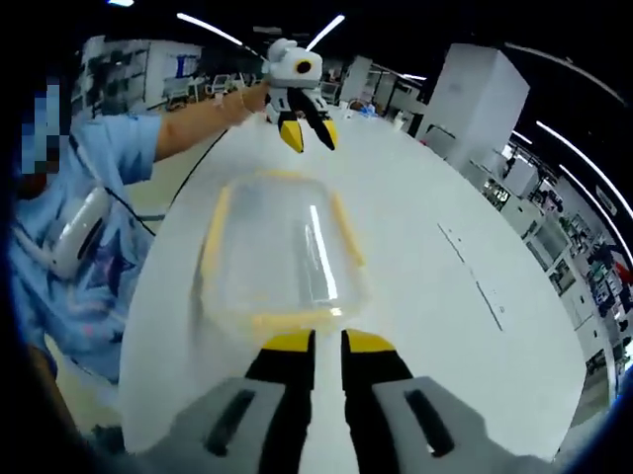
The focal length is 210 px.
Depth order question: does the spot at (192,257) come after the spot at (262,197) going away from the camera?

No.

From where this photo was taken, how far away is the spot at (176,256) (inches)? Use a full sentence.

The photo places the spot at (176,256) at a depth of 8.8 inches.

How far does the spot at (456,336) sit from the spot at (402,91) (inches)? Use a full sentence.

The vector from the spot at (402,91) to the spot at (456,336) has a length of 261.4 inches.

Quick one: depth of the spot at (230,115) (inches)? Use a full sentence.

The distance between the lens and the spot at (230,115) is 11.8 inches.

Tell me the distance from the viewpoint to the spot at (402,91). I need it in inches. Use a full sentence.

The spot at (402,91) sits 185.2 inches from the camera.

